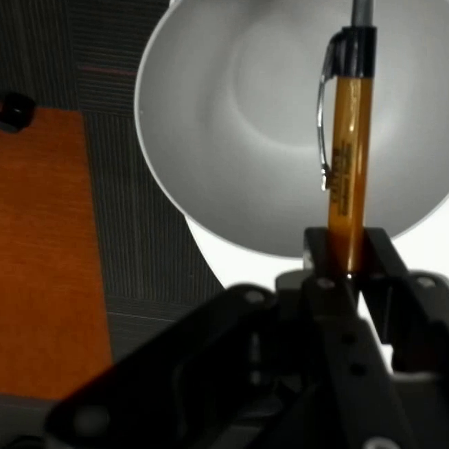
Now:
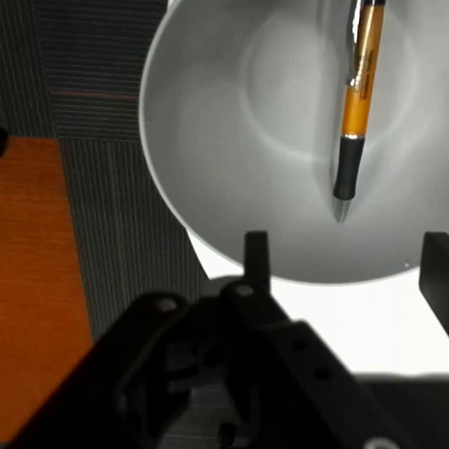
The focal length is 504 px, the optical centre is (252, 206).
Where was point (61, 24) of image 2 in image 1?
[89, 2]
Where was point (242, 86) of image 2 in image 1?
[229, 79]
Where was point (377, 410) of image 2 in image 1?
on the gripper
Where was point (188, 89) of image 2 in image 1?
[180, 85]
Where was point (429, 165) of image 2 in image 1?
[389, 161]
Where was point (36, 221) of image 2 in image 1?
[57, 189]
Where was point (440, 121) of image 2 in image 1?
[401, 124]
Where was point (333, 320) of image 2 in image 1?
hidden
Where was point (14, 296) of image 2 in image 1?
[34, 259]
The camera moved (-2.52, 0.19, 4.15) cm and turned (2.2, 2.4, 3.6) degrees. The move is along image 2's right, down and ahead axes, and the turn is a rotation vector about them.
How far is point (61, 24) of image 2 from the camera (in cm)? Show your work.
Match in image 1: (89, 2)
Lens distortion: small
Corrected for the turn = (89, 2) rotated by (-2.2, -2.4, -3.6) degrees = (56, 33)
Disparity in y = 33 − 24 = 9 px, too small to triangulate
Estimated depth ≈ 97.9 cm
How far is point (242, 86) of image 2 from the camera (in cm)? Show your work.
Match in image 1: (229, 79)
Lens distortion: small
Corrected for the turn = (229, 79) rotated by (-2.2, -2.4, -3.6) degrees = (201, 101)
Disparity in x = 201 − 242 = -41 px
Pixels from centre = 201 − 252 = -51 px
Depth = (focal length × move right − pixels from centre × move ahead) ÷ disparity = (504 × (-2.52) − (-51) × 4.15) ÷ (-41) = (-1270.08 − (-211.65)) ÷ (-41) = -1058.43 ÷ (-41) = 25.8 cm
